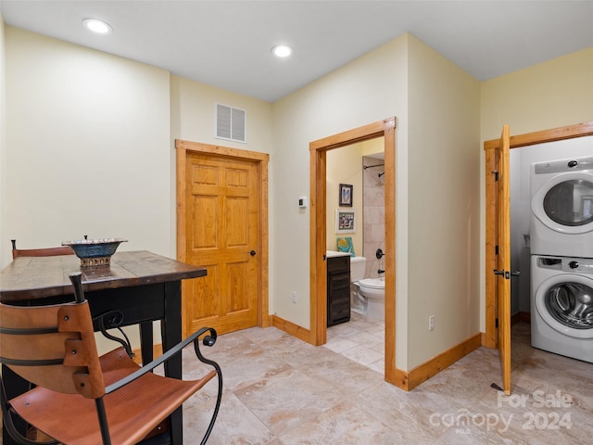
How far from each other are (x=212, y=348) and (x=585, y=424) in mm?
2830

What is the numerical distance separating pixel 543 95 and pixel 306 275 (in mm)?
2677

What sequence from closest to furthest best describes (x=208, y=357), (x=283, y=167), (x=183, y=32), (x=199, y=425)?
(x=199, y=425), (x=183, y=32), (x=208, y=357), (x=283, y=167)

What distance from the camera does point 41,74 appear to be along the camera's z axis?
2.35m

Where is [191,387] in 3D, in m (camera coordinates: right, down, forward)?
(-0.39, 0.61, 1.16)

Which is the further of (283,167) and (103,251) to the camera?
(283,167)

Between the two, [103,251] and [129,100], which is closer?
[103,251]

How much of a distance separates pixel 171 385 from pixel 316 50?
8.39ft

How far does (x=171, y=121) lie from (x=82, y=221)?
48.1 inches

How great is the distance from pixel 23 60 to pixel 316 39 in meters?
2.16

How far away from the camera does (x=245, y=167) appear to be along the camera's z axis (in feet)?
11.9

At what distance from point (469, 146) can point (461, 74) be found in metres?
0.65

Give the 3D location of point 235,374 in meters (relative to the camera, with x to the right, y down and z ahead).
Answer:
(-0.49, 1.23, 2.55)

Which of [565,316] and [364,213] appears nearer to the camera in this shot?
[565,316]

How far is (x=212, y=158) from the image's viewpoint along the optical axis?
339cm

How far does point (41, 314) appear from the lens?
0.79 meters

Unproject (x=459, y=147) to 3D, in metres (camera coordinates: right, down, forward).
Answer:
(1.48, -0.68, 2.85)

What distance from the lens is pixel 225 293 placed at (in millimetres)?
3502

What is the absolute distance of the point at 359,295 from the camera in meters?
4.34

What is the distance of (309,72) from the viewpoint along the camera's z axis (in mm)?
2992

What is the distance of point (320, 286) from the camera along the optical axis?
10.3 ft

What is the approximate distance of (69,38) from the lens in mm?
2402

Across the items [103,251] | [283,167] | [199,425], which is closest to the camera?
[103,251]
